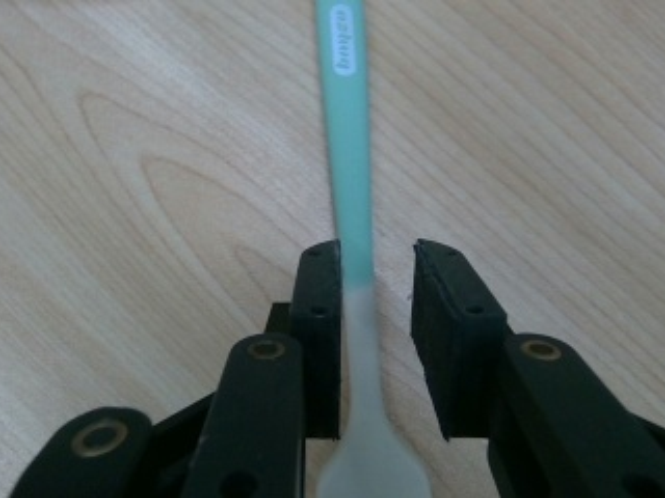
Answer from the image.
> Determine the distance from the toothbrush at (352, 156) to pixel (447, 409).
8.2 centimetres
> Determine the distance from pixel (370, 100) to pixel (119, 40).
8.1 centimetres
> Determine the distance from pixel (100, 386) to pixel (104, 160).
6.6 centimetres
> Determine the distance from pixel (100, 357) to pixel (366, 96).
11.1 centimetres
